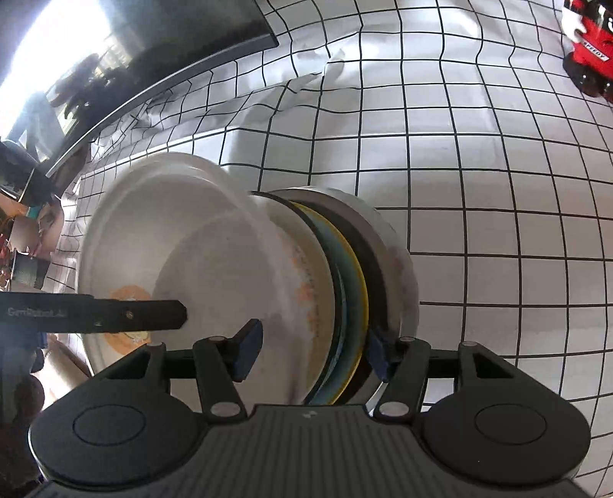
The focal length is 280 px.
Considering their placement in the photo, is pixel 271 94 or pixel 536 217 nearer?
pixel 536 217

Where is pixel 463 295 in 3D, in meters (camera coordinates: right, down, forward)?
(0.117, 0.028, 0.196)

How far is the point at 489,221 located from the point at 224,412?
228mm

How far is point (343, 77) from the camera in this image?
11.09 inches

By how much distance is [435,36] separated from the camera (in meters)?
0.22

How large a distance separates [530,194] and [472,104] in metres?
0.11

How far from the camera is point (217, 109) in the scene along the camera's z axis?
0.980 feet

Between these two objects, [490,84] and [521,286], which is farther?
[490,84]

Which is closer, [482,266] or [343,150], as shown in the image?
[482,266]

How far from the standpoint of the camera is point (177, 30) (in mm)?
205

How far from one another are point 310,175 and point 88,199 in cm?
42.0

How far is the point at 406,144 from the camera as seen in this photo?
244 millimetres

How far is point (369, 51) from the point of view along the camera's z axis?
0.25 m

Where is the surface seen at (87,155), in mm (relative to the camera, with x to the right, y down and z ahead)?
(-559, -259, 533)

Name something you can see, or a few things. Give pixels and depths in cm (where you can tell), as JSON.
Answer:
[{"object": "dark monitor", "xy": [172, 50], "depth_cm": 23.2}, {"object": "bowl", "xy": [184, 245]}]

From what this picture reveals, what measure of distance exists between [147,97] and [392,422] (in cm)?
43.4

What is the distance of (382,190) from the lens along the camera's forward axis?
242 mm

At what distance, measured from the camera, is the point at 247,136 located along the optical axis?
0.860 feet
